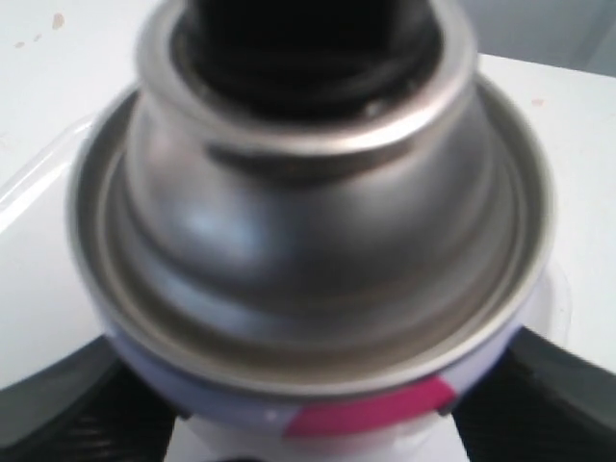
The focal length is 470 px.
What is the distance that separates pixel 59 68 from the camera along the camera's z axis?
312mm

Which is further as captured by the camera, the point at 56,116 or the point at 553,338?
the point at 56,116

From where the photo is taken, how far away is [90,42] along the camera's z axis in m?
0.330

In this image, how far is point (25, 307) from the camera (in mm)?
204

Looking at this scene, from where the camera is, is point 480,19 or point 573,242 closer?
point 573,242

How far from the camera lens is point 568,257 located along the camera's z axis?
0.211 m

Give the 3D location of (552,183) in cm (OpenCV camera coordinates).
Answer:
(12.1, -1.4, 23.5)

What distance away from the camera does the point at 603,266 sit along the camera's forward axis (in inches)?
8.17

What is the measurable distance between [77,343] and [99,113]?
0.144 m

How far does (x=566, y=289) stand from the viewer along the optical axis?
19.8 cm

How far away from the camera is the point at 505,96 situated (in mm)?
273

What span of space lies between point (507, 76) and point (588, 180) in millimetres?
86

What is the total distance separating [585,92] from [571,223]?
0.101 metres

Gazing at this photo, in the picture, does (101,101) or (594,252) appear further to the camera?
(101,101)

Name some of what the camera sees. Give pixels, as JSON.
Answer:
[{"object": "spray can", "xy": [309, 232]}]

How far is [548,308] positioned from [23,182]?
10.00 inches

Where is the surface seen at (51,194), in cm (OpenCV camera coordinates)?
(-13.0, -0.8, 24.3)

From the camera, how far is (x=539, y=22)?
39.2 cm
